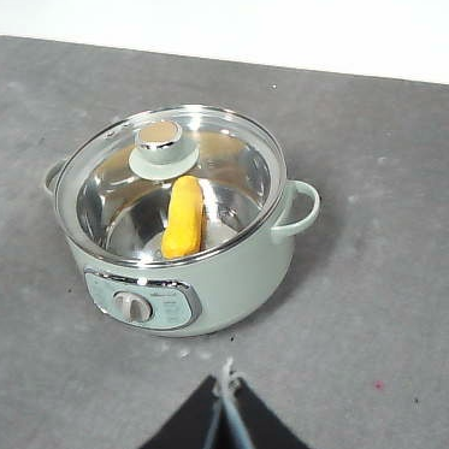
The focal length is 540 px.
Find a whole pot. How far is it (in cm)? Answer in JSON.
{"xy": [111, 190], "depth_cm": 62.5}
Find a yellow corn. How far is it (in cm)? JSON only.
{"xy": [183, 236], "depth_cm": 58.3}
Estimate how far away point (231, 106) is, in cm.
84.1
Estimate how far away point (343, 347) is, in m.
0.566
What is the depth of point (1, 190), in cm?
78.3
